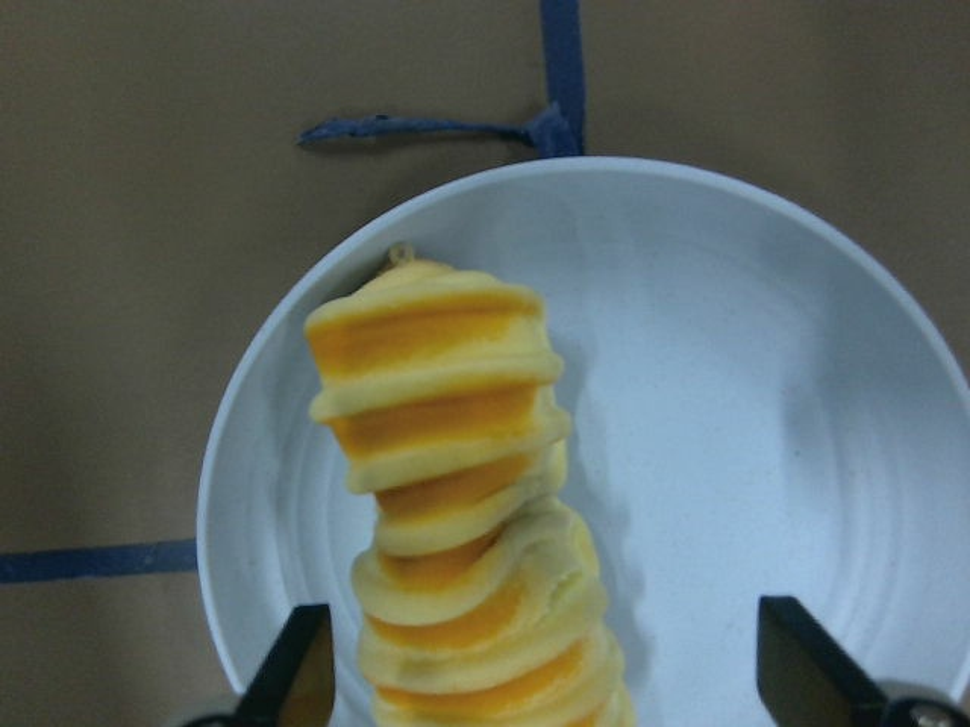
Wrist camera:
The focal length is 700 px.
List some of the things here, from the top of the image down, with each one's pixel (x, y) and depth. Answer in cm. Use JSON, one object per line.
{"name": "blue tape", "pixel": [569, 24], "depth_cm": 18.2}
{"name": "blue tape", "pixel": [549, 132], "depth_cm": 18.5}
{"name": "white bowl", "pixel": [758, 406], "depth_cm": 19.3}
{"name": "blue tape", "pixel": [162, 556], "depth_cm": 21.7}
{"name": "yellow spiral bread toy", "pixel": [482, 599], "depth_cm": 15.9}

